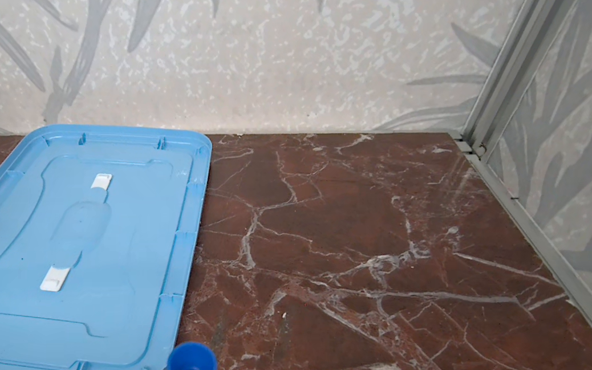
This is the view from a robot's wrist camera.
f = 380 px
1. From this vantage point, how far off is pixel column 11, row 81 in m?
0.477 m
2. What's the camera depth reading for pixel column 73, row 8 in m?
0.455 m
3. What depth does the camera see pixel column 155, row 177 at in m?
0.433 m
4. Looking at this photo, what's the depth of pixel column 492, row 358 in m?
0.330 m
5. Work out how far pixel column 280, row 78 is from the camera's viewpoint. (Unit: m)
0.556 m
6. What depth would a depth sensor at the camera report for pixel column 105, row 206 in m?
0.383 m
